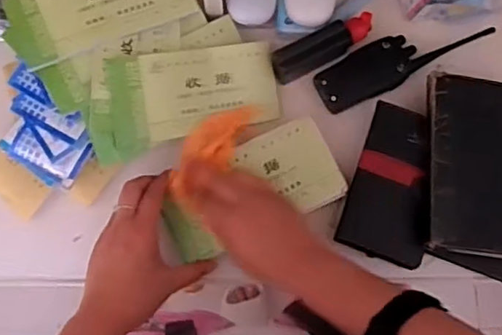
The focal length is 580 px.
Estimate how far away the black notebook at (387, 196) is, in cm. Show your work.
Edge pixels: (420, 113), (372, 258)
Real size ≈ 15.5 cm
Size in pixels = sqrt((420 - 372)^2 + (258 - 113)^2) = 153 px
Depth = focal length * real size / size in pixels = 580 * 15.5 / 153 = 58.8 cm
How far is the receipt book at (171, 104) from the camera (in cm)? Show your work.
Edge pixels: (87, 117), (274, 74)
Real size ≈ 19.8 cm
Size in pixels = sqrt((274 - 87)^2 + (117 - 74)^2) = 192 px
Depth = focal length * real size / size in pixels = 580 * 19.8 / 192 = 59.8 cm
